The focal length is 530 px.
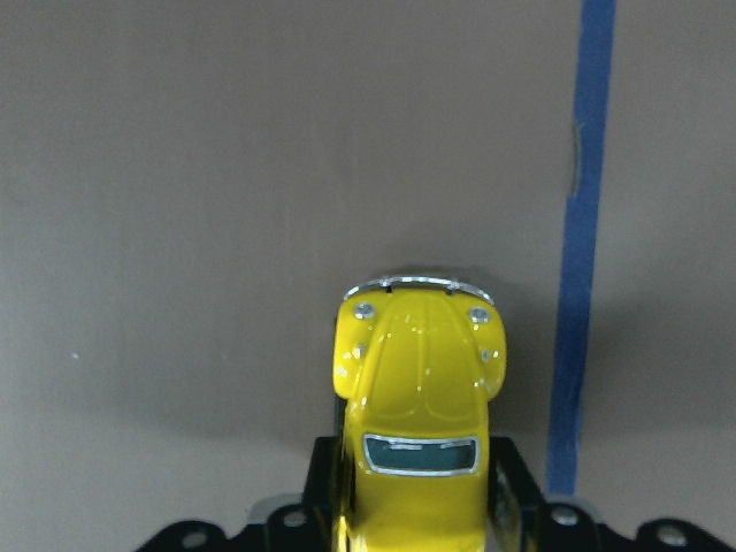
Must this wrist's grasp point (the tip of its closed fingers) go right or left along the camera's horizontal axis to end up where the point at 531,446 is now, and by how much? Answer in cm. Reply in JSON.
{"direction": "right", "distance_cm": 4.1}

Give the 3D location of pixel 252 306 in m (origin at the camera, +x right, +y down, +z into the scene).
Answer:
(-0.038, 0.010, 0.165)

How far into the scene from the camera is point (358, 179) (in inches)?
6.31

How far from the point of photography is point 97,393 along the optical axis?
168 millimetres

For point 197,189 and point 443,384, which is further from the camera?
point 197,189

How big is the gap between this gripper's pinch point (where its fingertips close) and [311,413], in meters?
0.04

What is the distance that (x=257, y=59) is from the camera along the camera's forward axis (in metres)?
0.15

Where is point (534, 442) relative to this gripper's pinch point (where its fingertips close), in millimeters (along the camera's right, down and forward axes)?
(41, -3, 15)

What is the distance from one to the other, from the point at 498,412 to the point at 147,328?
11.5cm

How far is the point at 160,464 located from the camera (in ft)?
0.57

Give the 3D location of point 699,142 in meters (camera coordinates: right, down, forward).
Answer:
(0.100, -0.041, 0.162)

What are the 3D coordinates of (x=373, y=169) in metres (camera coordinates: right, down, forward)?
(0.000, -0.032, 0.160)

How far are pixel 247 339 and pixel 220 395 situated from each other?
2.0 cm

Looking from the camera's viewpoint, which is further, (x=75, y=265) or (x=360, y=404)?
(x=75, y=265)

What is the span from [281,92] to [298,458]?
0.377ft

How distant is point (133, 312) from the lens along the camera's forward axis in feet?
0.54

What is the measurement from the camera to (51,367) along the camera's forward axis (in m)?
0.17

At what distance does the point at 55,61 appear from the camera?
0.498 feet

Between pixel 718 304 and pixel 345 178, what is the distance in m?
0.13

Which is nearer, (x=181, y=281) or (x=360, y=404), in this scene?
(x=360, y=404)

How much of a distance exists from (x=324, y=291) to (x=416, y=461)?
5.9cm

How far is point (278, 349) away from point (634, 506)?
0.13m

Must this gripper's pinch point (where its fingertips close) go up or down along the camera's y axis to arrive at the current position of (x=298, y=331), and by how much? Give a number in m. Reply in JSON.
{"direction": "up", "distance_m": 0.041}

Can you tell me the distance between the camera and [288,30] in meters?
0.15

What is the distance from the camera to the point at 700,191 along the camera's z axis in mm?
164
